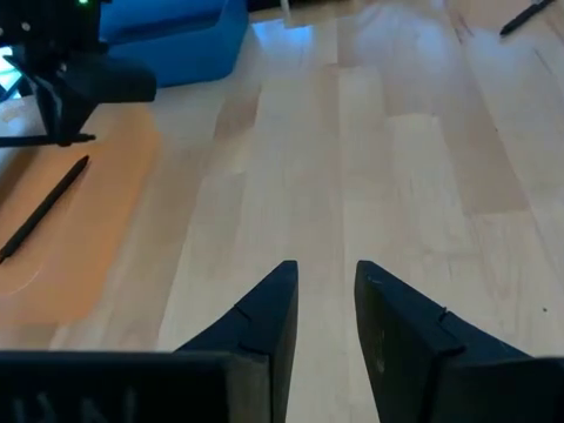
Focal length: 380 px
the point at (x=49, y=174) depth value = 17.7 inches
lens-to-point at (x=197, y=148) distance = 16.5 inches
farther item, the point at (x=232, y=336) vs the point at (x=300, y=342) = the point at (x=300, y=342)
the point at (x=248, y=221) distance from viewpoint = 13.3 inches
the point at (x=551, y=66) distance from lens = 14.8 inches
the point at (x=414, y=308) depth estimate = 2.9 inches
